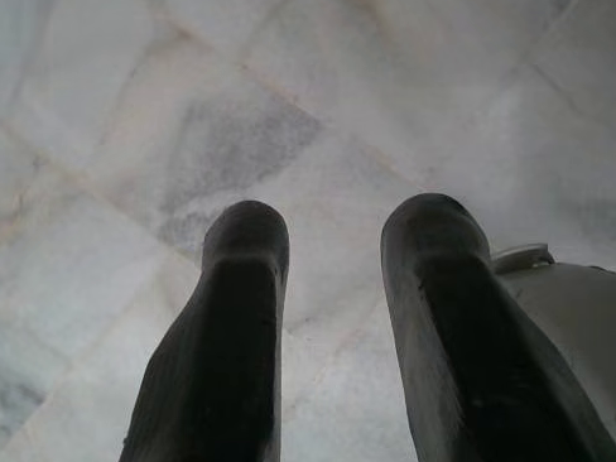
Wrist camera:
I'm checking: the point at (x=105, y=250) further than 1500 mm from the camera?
no
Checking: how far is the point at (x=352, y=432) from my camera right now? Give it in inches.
26.5 in
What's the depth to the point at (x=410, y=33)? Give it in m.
0.596 m
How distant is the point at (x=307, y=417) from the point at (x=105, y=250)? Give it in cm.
34.4 cm
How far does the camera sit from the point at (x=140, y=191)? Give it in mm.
676 mm
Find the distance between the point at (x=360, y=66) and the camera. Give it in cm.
60.8 cm
